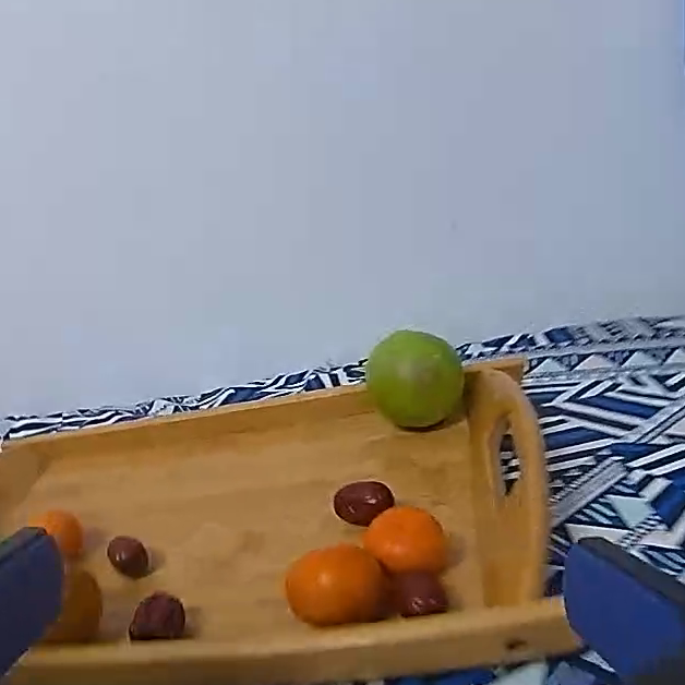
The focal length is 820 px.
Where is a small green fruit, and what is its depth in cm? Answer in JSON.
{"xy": [412, 371], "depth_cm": 46.7}
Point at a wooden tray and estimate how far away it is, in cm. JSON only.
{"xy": [225, 494], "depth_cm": 46.3}
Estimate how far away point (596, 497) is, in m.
0.391
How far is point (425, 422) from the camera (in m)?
0.475
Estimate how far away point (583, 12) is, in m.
0.597
